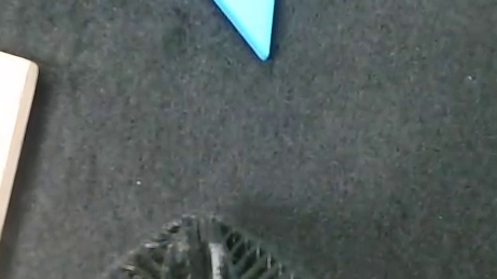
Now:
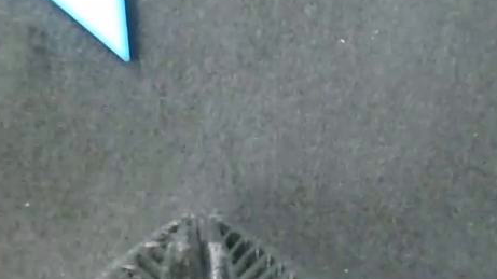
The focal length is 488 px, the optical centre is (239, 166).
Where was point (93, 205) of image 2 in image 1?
[202, 195]
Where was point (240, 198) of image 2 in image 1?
[345, 215]
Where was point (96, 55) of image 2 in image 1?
[232, 47]
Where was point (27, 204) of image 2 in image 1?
[138, 182]
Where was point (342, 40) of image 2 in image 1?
[472, 77]
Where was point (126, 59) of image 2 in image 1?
[263, 57]
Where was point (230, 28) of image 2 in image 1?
[366, 45]
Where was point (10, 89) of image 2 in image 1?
[142, 66]
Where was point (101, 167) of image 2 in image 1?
[217, 159]
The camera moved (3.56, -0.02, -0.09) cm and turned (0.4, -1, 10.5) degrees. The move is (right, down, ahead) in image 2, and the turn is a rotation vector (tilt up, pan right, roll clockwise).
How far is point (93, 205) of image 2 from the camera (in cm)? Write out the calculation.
Same point in image 1: (202, 195)
Lens distortion: small
With the camera's turn undone = (202, 195) rotated by (-0.4, 1, -10.5) degrees = (217, 204)
Disparity in x = 217 - 93 = 124 px
Pixels from centre = 217 - 239 = -22 px
Depth = (focal length × move right - pixels from centre × move ahead) / disparity = (488 × 3.56 - (-22) × (-0.09)) / 124 = (1737.28 - 1.98) / 124 = 1735.3 / 124 = 14.0 cm
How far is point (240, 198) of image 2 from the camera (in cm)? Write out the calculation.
Same point in image 1: (345, 215)
Lens distortion: small
With the camera's turn undone = (345, 215) rotated by (-0.4, 1, -10.5) degrees = (361, 198)
Disparity in x = 361 - 240 = 121 px
Pixels from centre = 361 - 239 = 122 px
Depth = (focal length × move right - pixels from centre × move ahead) / disparity = (488 × 3.56 - 122 × (-0.09)) / 121 = (1737.28 - (-10.98)) / 121 = 1748.26 / 121 = 14.4 cm
